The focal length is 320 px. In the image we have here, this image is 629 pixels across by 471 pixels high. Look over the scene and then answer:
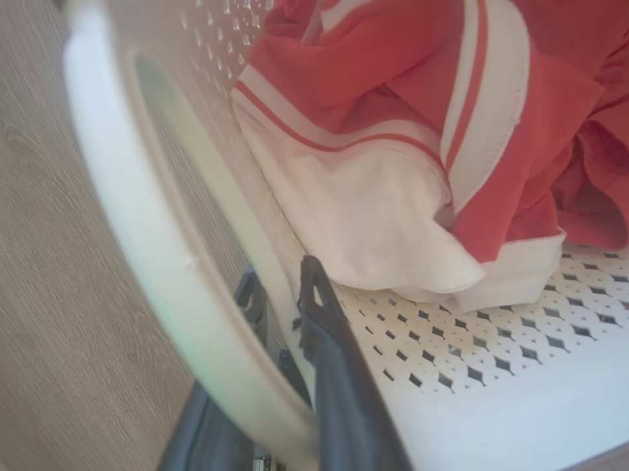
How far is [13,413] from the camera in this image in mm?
400

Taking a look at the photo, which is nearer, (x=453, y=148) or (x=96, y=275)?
(x=453, y=148)

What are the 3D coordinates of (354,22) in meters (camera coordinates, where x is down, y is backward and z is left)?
(-0.080, -0.117, -0.015)

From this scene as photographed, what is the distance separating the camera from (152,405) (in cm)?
42.4

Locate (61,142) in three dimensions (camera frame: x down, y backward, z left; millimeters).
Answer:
(-109, -349, 298)

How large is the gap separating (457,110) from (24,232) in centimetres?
47.5

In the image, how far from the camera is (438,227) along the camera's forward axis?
0.428ft

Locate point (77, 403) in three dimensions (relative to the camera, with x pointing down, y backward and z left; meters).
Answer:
(0.228, -0.409, 0.320)

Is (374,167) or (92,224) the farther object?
(92,224)

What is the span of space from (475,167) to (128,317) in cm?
43.0

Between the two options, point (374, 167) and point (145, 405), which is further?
point (145, 405)

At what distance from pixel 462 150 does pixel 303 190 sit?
7.1cm

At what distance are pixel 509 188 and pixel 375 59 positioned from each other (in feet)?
0.23

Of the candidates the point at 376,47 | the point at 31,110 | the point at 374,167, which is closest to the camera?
the point at 376,47

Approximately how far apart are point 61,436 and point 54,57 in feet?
1.62

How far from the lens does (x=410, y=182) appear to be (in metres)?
0.14

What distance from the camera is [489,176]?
0.386 feet

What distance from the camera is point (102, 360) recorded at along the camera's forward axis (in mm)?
404

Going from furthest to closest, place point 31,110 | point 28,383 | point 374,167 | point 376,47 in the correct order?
point 28,383 → point 31,110 → point 374,167 → point 376,47

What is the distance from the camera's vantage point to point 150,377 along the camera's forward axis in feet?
1.37

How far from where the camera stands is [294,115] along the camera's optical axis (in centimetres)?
14.3

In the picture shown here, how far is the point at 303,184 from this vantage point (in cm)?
15.6

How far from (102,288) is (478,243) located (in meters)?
0.42
